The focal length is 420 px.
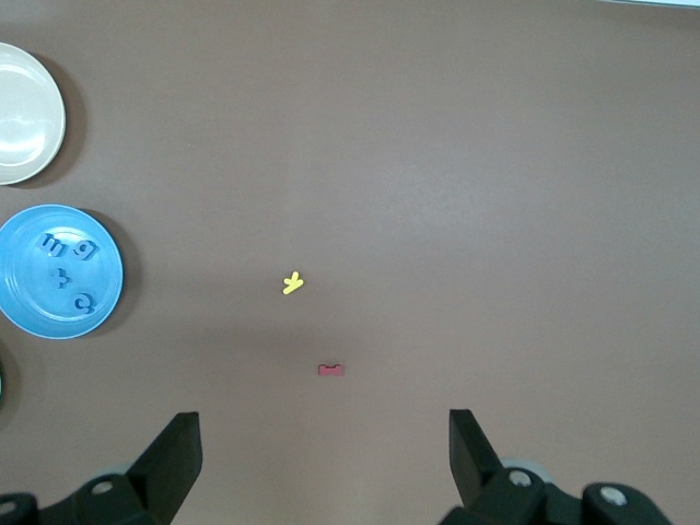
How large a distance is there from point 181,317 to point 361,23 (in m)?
0.508

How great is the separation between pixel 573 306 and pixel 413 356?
9.85 inches

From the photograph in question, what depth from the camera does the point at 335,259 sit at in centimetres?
63.0

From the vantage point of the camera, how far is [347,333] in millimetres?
639

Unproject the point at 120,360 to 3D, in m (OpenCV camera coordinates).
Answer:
(-0.356, 0.148, 0.646)

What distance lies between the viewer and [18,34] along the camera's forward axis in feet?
2.002

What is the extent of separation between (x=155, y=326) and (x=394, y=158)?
43.9cm

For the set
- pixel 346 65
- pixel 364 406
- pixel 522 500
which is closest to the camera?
pixel 522 500

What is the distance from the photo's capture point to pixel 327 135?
616 millimetres

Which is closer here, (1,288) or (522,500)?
(522,500)

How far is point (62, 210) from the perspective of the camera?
2.009 feet

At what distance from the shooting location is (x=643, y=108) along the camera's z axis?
1.989ft

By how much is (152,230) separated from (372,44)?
42.2cm

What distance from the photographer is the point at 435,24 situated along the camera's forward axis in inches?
23.68

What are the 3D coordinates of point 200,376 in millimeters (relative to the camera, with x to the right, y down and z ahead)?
(-232, 173, 647)

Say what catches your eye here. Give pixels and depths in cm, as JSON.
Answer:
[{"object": "blue plate", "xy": [22, 316], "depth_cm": 62.4}]

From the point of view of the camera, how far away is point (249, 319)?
0.639 m

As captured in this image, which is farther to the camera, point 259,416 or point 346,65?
point 259,416
